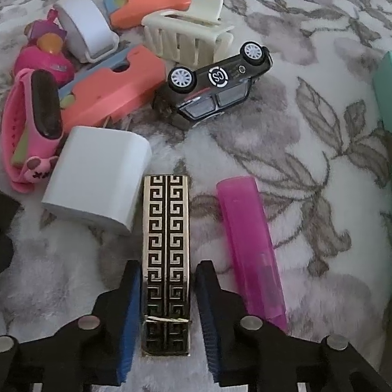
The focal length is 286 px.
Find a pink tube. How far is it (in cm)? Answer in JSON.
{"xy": [249, 247], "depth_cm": 12.0}
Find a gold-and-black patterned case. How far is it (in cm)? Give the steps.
Position in the image: (165, 238)
Edges: (142, 265), (189, 265)
Span in pixels = 189 - 142 = 47 px
Actual span ≈ 1.9 cm
Depth = focal length * actual span / span in pixels = 286 * 1.9 / 47 = 11.6 cm
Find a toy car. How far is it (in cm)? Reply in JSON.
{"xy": [217, 85], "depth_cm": 13.1}
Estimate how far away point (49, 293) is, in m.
0.13
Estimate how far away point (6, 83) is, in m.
0.19
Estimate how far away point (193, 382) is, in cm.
10.7
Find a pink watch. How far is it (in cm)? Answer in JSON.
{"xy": [31, 126], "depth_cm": 12.2}
